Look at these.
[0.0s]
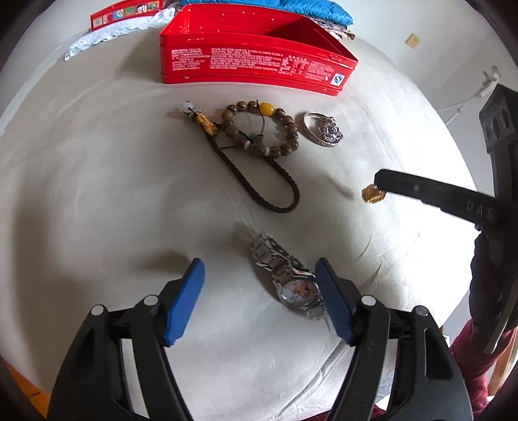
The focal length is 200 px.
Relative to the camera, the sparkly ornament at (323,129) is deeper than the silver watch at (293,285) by 7.2 cm.
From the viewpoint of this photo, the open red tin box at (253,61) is 17.7 cm away.
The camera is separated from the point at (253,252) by 13.5 cm.
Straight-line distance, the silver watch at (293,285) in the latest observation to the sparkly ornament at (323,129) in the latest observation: 16.2 cm.
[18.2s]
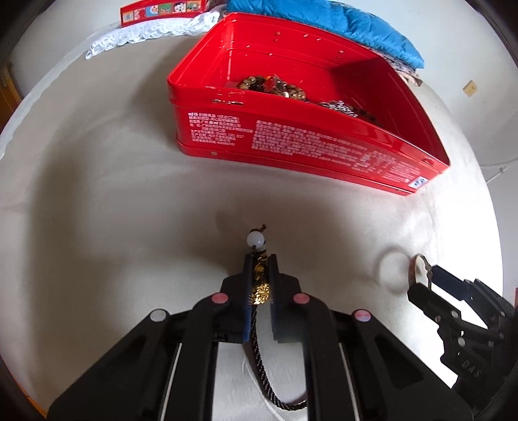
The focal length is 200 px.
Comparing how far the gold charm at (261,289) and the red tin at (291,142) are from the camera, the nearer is the gold charm.
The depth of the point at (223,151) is 14.2 cm.
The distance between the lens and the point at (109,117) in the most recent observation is 15.0 cm.
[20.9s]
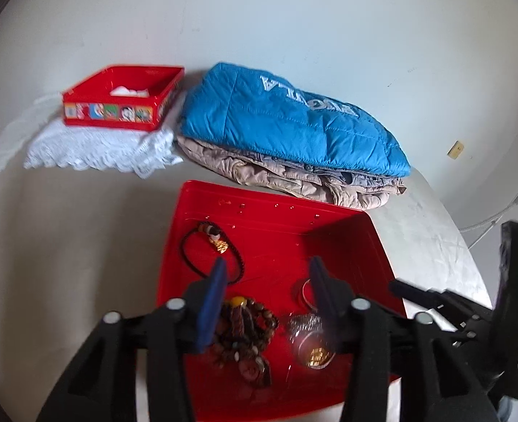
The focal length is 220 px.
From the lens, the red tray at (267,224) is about 29.6 cm away.
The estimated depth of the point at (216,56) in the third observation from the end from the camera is 16.4 cm.
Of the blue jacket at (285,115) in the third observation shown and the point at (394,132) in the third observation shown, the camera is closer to the blue jacket at (285,115) in the third observation shown.
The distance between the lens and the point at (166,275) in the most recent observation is 17.6 cm.
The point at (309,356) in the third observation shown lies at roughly 19.6 cm from the camera.
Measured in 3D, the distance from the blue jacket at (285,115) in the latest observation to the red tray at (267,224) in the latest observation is 18.4 cm.
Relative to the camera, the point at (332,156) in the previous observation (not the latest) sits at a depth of 13.6 cm.
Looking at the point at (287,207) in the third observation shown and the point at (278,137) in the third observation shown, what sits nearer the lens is the point at (287,207) in the third observation shown.
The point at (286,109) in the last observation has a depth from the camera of 34.9 cm.
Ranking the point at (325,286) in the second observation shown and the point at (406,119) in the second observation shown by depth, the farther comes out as the point at (406,119) in the second observation shown.
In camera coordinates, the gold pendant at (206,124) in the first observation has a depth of 15.9 cm.
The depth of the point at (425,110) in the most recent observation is 57.1 cm.
